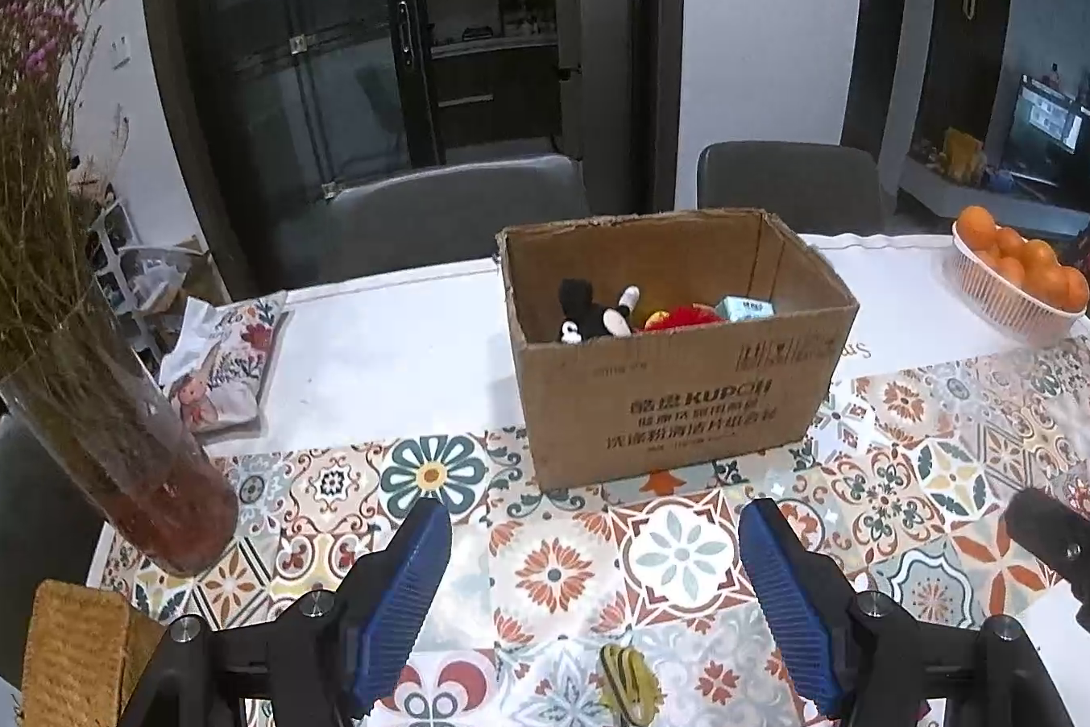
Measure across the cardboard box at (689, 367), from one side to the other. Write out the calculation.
True span ≈ 20.3 cm
Edge pixels: (670, 213), (701, 461)
Span in the image = √((701 - 670)² + (461 - 213)²) = 250 px
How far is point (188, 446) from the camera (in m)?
0.300
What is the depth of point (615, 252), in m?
0.400
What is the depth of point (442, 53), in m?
2.519
